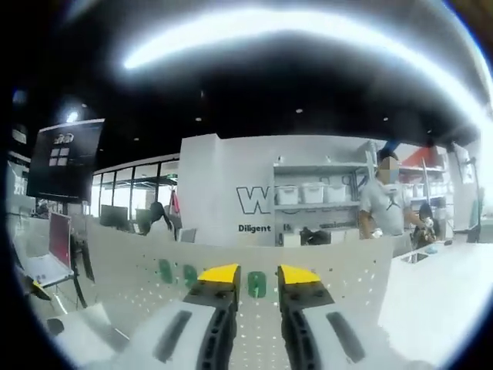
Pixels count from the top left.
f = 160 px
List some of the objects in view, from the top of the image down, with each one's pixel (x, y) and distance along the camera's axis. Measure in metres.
grey metal shelf: [334, 167], 2.224 m
white storage bin: [313, 193], 2.008 m
white storage bin: [334, 193], 1.997 m
white storage bin: [286, 195], 2.074 m
grey metal shelf: [300, 206], 2.055 m
white perforated partition panel: [135, 275], 0.221 m

